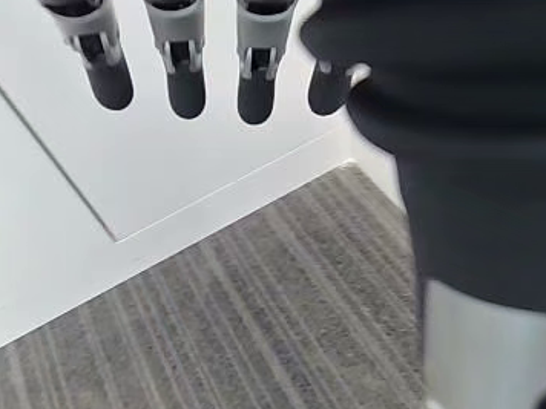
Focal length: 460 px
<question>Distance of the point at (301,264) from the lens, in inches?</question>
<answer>Somewhere near 28.1 in.</answer>
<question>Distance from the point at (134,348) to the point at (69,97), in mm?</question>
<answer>That's roughly 379 mm.</answer>
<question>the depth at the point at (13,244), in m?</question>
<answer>0.595 m from the camera.</answer>
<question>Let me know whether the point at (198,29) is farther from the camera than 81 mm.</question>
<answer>yes</answer>
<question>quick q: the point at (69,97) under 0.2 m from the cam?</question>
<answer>no</answer>
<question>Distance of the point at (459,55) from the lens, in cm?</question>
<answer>Estimated at 5.6 cm.</answer>
